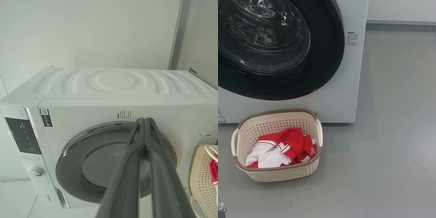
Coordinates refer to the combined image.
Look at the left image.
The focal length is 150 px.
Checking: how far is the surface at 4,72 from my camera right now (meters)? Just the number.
0.664
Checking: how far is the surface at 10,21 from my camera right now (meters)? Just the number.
0.610
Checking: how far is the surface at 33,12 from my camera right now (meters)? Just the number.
0.590
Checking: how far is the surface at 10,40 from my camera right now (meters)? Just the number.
0.632
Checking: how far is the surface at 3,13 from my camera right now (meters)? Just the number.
0.606
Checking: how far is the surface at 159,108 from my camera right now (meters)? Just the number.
0.240
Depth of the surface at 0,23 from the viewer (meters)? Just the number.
0.617
